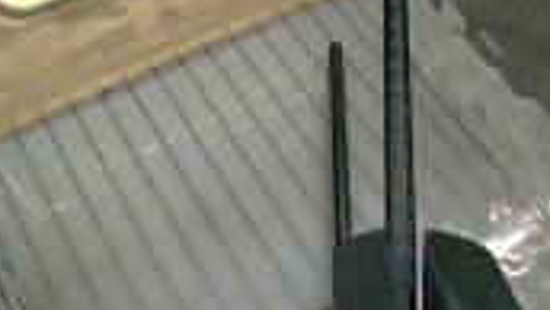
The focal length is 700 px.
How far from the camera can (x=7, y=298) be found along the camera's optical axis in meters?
0.189

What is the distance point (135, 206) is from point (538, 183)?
0.414ft

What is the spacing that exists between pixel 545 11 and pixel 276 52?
4.12 inches

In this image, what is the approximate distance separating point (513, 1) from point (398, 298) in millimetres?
127

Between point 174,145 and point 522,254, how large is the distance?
0.118 meters

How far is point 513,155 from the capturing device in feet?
0.708

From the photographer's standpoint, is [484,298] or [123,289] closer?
[484,298]

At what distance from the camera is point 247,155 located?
0.764ft

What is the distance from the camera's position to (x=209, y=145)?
236 millimetres

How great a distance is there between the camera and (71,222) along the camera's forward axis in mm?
223

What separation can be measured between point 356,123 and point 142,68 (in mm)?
79

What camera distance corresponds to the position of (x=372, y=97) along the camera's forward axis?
0.243 meters

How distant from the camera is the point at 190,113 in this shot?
24.4cm

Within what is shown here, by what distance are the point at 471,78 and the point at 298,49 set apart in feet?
0.213

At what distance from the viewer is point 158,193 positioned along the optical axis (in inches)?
8.93

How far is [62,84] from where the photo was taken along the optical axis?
0.251 meters

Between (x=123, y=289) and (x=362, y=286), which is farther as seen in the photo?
(x=123, y=289)

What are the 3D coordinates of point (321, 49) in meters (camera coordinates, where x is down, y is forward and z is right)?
(-0.037, 0.256, 0.017)

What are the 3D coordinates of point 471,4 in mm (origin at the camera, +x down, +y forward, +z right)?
(-44, 207, 58)

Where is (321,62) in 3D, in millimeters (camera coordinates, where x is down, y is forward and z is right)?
(-32, 253, 17)

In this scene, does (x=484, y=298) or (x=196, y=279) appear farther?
(x=196, y=279)
